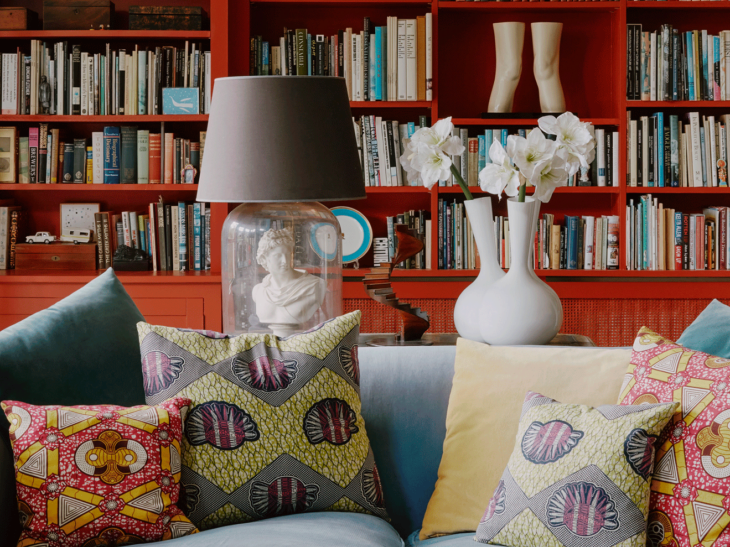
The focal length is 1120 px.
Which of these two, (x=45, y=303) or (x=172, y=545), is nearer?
(x=172, y=545)

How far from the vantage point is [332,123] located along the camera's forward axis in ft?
8.64

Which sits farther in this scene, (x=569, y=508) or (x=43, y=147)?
(x=43, y=147)

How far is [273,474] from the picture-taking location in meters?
2.25

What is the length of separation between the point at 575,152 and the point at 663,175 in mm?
2070

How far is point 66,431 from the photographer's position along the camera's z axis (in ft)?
6.99

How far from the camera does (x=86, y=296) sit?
2.56m

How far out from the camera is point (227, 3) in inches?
175

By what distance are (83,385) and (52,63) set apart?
2539mm

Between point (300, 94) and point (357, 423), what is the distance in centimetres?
79

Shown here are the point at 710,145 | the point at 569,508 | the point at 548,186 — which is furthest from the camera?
the point at 710,145

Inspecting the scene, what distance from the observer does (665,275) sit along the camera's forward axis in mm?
4470

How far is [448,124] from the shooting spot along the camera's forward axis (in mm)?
2513

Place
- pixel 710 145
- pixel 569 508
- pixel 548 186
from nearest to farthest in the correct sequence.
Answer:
pixel 569 508, pixel 548 186, pixel 710 145

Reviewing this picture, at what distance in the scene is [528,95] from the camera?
4.66 meters

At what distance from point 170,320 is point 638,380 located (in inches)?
105

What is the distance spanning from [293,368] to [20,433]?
1.75 ft

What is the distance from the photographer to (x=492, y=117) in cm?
452

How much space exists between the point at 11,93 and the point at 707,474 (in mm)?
3460

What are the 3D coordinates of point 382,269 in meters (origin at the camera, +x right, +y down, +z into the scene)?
(0.05, -0.01, 3.28)

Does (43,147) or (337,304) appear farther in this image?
(43,147)

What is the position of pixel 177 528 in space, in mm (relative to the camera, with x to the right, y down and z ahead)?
(-353, 481, 2158)

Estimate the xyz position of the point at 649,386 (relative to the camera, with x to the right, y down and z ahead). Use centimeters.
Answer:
(55, 22, 216)
